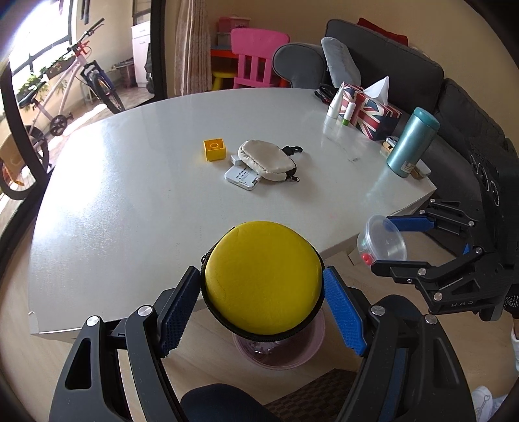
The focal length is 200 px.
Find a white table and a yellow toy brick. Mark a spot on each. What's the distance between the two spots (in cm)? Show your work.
White table: pixel (130, 181), depth ≈ 26.1 cm
Yellow toy brick: pixel (213, 149), depth ≈ 28.5 cm
Offset across the image ≈ 14.3 cm
Depth offset = 28.5 - 26.1 = 2.4 cm
Total distance = √(offset across the image² + depth offset²) = √(14.3² + 2.4²) = 14.5 cm
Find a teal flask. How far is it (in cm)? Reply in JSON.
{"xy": [412, 142], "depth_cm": 30.0}
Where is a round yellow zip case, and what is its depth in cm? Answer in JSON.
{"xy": [263, 279], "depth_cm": 10.7}
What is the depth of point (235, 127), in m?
0.373
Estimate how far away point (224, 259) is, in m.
0.111
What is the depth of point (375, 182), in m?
0.333
